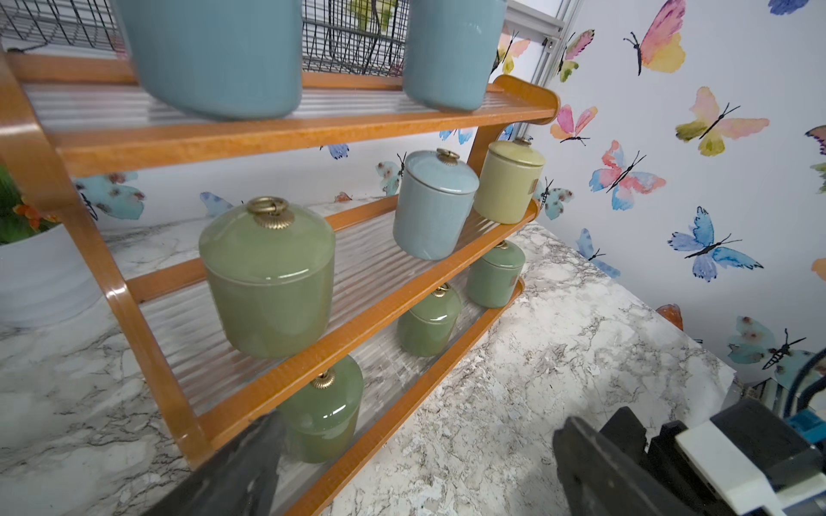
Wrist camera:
> Horizontal alignment with the green canister @ (268, 246) requires moving which way, left or right?
left
> By how much, and which way, is the blue canister @ (440, 183) off to the side of the gripper? (Unit: cm) Leave out the unit. Count right as positive.
2.2
> How far back from the lens is the yellow canister @ (512, 170)? (Unit: cm) Leave out the unit.
37.2
